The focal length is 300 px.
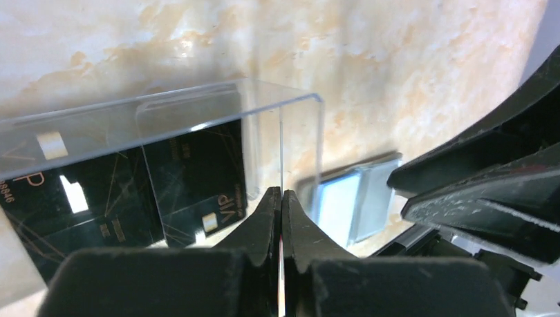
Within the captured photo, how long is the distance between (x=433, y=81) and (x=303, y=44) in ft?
0.697

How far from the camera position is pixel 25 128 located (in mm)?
129

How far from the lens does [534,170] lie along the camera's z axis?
136 mm

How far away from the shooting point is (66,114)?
0.449 ft

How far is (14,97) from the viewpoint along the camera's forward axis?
0.410ft

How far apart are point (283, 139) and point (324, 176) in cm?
7.0

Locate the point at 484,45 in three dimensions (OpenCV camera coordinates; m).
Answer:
(0.282, -0.156, 0.405)

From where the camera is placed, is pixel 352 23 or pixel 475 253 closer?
pixel 352 23

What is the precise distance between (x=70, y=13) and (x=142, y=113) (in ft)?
0.165

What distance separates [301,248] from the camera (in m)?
0.076

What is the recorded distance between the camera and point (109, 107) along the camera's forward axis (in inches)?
5.83

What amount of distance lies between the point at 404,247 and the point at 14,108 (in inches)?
19.35

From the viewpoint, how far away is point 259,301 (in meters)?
0.051

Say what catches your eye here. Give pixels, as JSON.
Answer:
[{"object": "box", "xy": [259, 104]}]

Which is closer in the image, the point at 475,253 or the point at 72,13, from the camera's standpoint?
the point at 72,13

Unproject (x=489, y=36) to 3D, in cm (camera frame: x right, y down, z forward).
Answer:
(28.7, -16.8, 40.5)

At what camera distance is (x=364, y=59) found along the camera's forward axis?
0.257 m

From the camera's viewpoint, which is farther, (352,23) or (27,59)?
(352,23)
